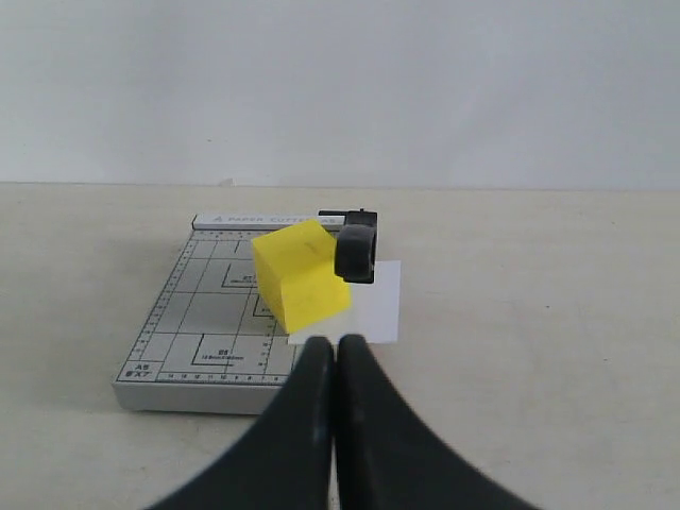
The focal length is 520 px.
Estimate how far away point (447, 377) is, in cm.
43.5
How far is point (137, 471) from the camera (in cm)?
37.7
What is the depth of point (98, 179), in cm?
73.4
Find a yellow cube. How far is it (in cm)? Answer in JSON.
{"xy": [301, 289], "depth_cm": 41.0}
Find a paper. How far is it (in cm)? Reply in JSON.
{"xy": [372, 318], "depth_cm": 46.0}
